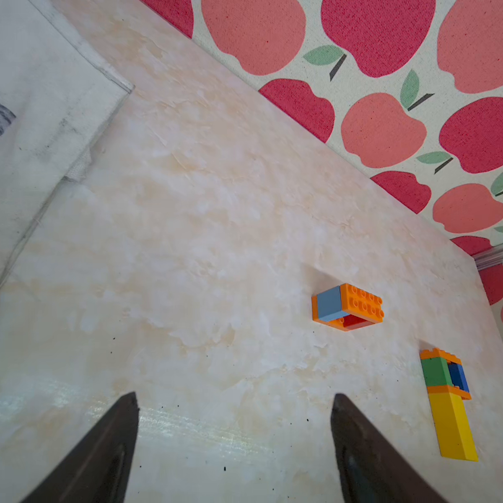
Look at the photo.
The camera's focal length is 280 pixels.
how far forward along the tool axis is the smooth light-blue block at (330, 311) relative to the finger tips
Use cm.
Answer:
21.6 cm
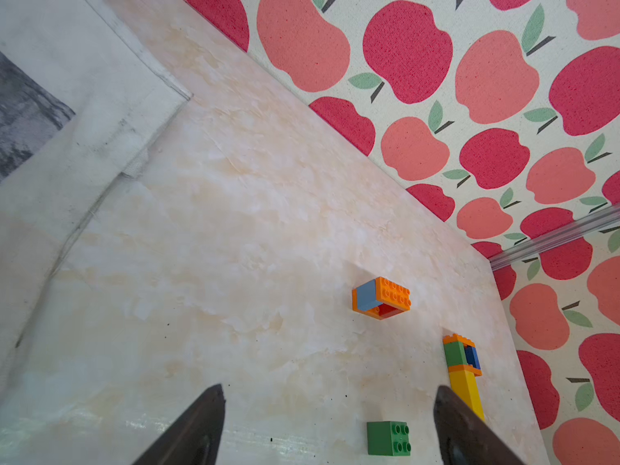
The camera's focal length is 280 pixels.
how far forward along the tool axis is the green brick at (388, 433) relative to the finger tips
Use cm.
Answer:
13.0 cm
